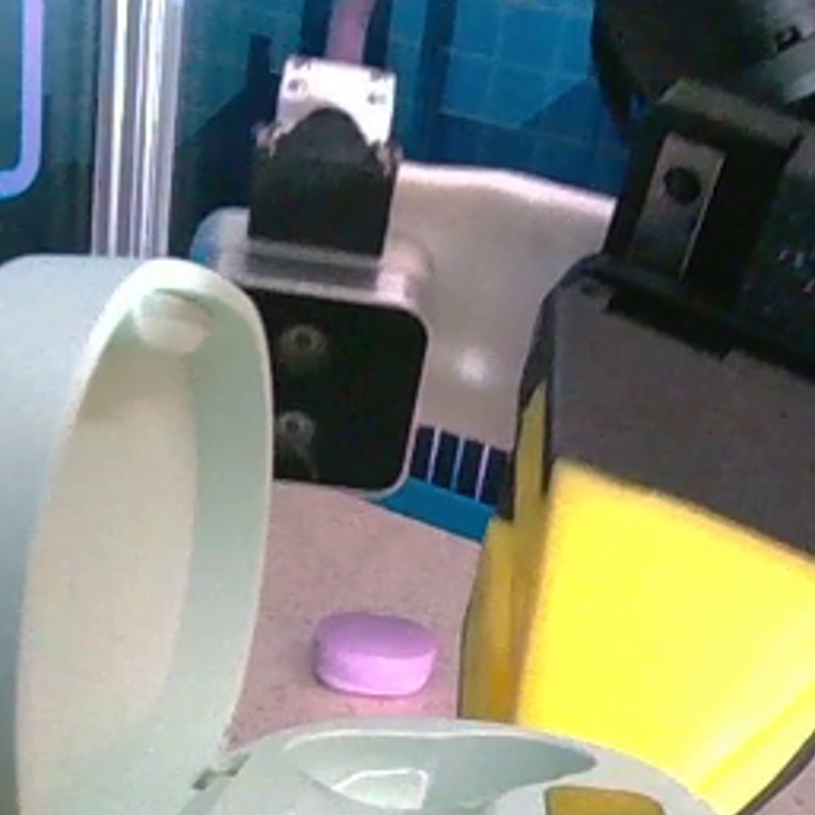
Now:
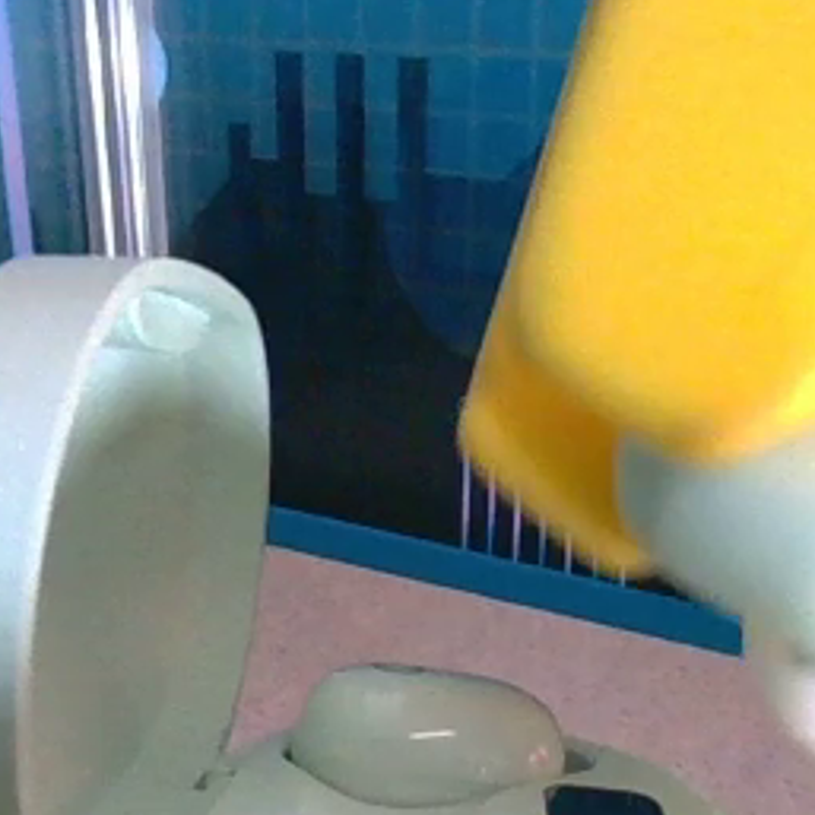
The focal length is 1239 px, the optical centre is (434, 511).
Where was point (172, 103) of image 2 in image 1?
[197, 5]
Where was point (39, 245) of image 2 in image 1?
[47, 130]
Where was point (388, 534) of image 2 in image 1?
hidden
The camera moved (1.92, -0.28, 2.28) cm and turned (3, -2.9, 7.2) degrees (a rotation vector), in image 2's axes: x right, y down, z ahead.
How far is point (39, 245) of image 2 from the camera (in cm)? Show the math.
Match in image 1: (47, 130)
Lens distortion: small
With the camera's turn undone = (47, 130) rotated by (-3, 2.9, -7.2) degrees = (80, 251)
Disparity in x = 80 - 39 = 41 px
Pixels from centre = 80 - 434 = -354 px
Depth = (focal length × move right - pixels from centre × move ahead) / disparity = (1239 × 1.92 - (-354) × 2.28) / 41 = (2378.88 - (-807.12)) / 41 = 3186 / 41 = 77.7 cm
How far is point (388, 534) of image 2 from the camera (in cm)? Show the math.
Match in image 1: hidden, so can't triangulate
Estimated depth ≈ 83.9 cm
